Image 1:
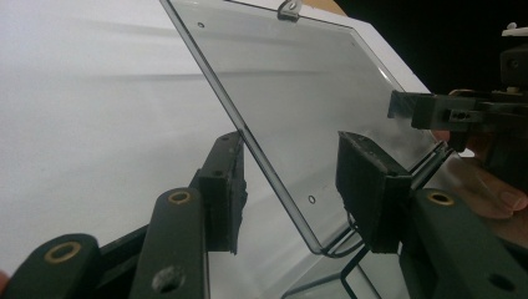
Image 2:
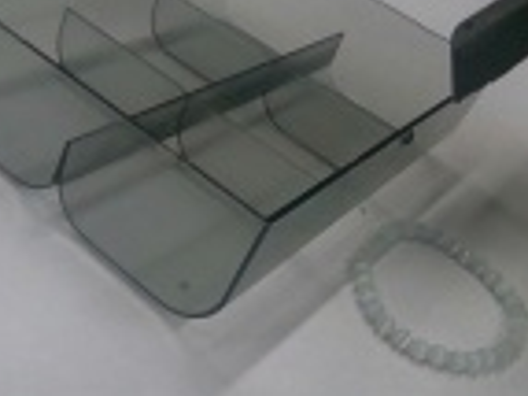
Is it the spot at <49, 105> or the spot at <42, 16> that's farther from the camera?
the spot at <42, 16>
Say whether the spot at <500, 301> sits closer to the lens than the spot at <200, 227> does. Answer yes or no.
no
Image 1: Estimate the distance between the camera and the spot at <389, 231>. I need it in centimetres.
6.9 cm
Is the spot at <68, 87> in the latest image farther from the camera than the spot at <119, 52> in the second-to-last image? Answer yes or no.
yes
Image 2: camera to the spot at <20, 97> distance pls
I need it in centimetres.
22.3 cm
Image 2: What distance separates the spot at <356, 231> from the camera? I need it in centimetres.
29.5 cm
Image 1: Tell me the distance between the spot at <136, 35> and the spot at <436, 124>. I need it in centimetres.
21.1 cm
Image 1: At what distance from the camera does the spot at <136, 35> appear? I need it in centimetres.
15.9 cm
